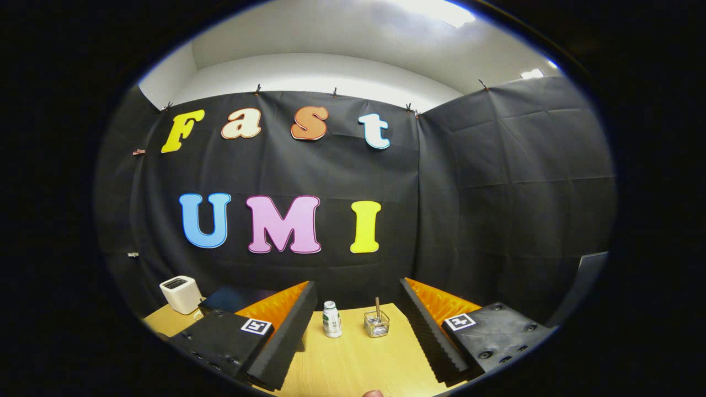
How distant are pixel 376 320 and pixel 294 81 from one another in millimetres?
1752

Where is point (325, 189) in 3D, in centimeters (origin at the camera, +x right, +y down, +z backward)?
(-16.5, -9.6, -91.0)

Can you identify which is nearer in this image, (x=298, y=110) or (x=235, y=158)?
(x=235, y=158)

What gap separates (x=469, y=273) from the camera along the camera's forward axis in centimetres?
73.9

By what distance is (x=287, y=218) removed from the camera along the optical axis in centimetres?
82.9

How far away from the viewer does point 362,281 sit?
91.1 cm

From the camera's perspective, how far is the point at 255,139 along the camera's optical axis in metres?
0.812

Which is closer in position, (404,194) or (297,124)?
(297,124)

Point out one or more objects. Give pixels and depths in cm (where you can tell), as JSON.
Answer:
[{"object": "small white boxy appliance", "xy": [180, 294]}, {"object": "small white bottle", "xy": [331, 318], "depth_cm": 47.8}, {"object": "wooden table", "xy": [353, 364]}, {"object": "little clear holder", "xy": [376, 323]}]

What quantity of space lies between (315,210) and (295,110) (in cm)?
71.1

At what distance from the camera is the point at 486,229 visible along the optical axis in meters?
0.702

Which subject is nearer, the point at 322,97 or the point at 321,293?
the point at 321,293

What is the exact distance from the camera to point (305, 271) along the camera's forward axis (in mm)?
824

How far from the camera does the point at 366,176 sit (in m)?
0.997

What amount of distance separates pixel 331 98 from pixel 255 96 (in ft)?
1.707

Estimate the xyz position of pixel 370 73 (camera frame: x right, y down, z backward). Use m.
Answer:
(0.137, -1.625, -1.416)

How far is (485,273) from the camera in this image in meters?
0.658

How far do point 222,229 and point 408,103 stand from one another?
5.574ft
